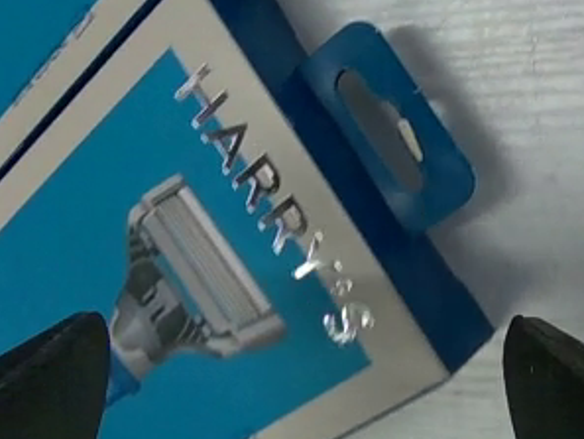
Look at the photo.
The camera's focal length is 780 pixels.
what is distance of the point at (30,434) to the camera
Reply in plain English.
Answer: The range from the camera to the point at (30,434) is 4.3 inches.
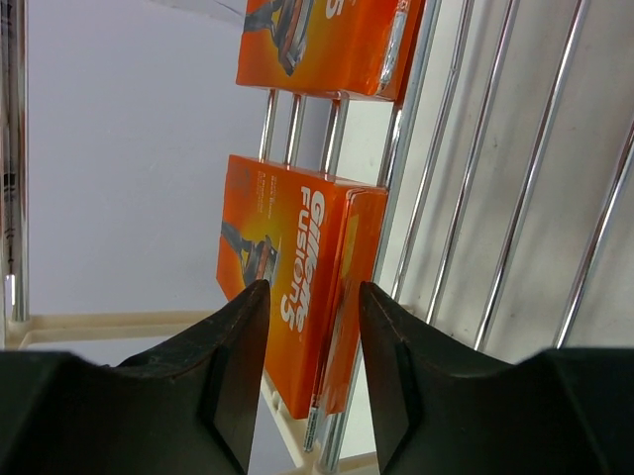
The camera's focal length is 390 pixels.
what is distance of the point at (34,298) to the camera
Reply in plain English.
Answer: The range from the camera to the point at (34,298) is 17.8 inches.
